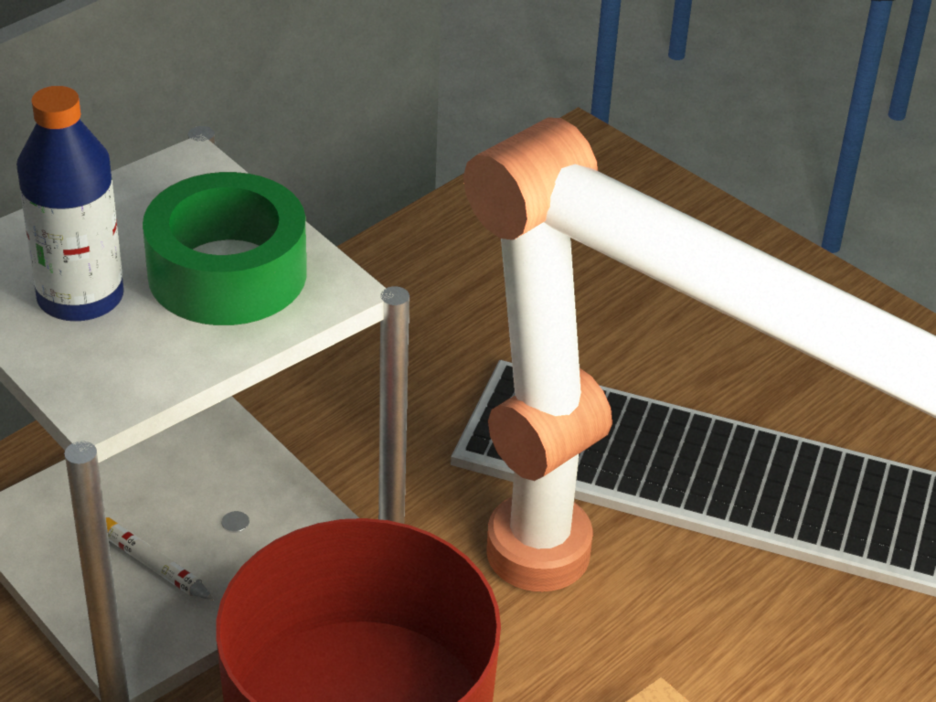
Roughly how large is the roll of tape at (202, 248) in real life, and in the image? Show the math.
True span ~ 10.9 cm
Edge pixels: (145, 250), (305, 246)
Apparent span = sqrt((305 - 145)**2 + (250 - 246)**2) = 160 px
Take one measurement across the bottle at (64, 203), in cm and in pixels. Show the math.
True span ~ 6.0 cm
Edge pixels: (23, 209), (113, 197)
Apparent span = sqrt((113 - 23)**2 + (209 - 197)**2) = 91 px
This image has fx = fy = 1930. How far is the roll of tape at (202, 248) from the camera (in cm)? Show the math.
Distance = focal length * true span / apparent span = 1930 * 10.9 / 160 = 131.5 cm
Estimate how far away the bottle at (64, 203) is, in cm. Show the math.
Distance = focal length * true span / apparent span = 1930 * 6.0 / 91 = 127.3 cm
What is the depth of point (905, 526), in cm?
158.0
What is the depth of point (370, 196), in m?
2.226
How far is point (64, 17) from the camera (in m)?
1.749
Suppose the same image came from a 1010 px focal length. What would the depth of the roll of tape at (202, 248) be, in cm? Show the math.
Distance = focal length * true span / apparent span = 1010 * 10.9 / 160 = 68.8 cm
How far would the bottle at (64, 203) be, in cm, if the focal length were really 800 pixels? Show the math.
Distance = focal length * true span / apparent span = 800 * 6.0 / 91 = 52.7 cm
